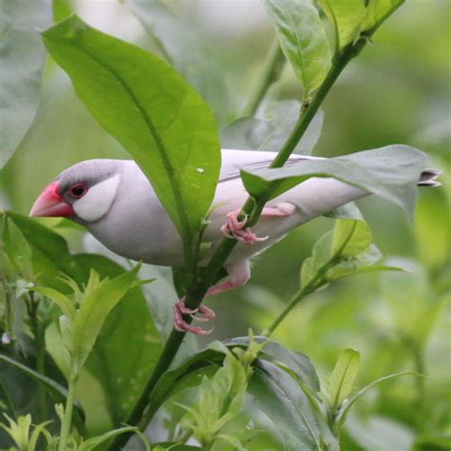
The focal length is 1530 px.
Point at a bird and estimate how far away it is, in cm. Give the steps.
Pixel: (155, 232)
Endpoints: (29, 212), (438, 184)
Apparent size = sqrt((438 - 29)^2 + (212 - 184)^2) = 410 px
Physical size ≈ 14.0 cm
Depth = focal length * physical size / apparent size = 1530 * 14.0 / 410 = 52.2 cm
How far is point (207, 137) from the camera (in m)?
0.409
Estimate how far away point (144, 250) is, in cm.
51.0
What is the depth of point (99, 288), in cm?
41.0
